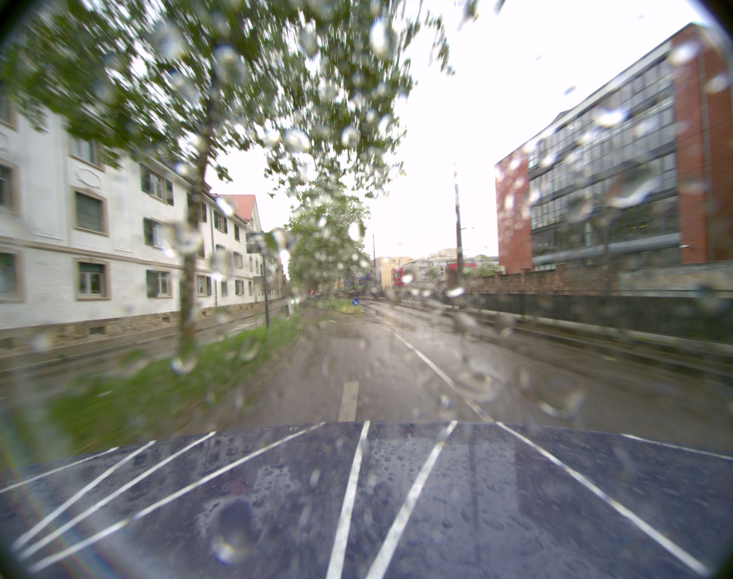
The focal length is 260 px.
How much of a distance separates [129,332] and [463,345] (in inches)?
620

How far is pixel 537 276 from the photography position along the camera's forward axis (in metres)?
20.6

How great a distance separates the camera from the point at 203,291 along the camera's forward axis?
66.7ft

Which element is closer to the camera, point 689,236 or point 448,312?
point 448,312

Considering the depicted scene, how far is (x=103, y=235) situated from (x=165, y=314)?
542 centimetres

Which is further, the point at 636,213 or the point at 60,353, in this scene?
the point at 636,213

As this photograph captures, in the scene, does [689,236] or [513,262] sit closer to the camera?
[689,236]

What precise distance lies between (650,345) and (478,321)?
5853 millimetres

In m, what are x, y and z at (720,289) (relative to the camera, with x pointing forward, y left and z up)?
(10.29, -14.11, 0.11)

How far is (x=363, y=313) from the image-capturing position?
19337mm

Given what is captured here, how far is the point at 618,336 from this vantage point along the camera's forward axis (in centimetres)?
564

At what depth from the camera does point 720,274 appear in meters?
10.3

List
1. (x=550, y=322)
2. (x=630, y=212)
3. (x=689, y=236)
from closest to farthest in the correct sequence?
(x=550, y=322) → (x=689, y=236) → (x=630, y=212)

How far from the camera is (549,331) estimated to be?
7.42 meters

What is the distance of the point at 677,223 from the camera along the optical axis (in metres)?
17.9

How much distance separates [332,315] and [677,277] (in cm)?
1867

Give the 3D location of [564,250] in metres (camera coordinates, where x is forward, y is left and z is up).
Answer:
(25.92, -19.83, 4.17)

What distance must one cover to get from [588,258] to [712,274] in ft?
48.2

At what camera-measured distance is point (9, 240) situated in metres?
8.56

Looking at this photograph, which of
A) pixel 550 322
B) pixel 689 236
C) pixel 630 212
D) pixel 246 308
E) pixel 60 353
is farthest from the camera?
pixel 246 308

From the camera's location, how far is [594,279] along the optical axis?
15.7m

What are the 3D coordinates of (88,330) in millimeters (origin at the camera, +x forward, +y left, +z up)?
(10983, 11915, -1638)

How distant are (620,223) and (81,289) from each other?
132 ft
